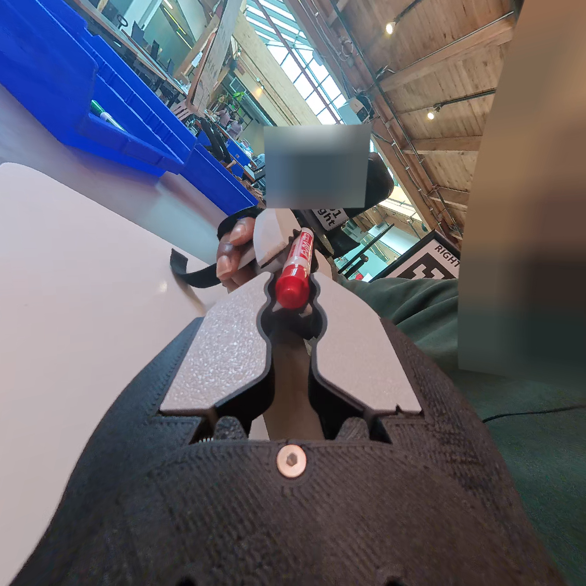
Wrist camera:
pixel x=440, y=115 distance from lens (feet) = 12.5
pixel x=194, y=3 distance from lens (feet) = 15.5
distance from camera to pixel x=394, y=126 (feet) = 15.2
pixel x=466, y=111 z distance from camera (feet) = 11.1
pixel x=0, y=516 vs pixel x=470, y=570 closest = pixel x=470, y=570
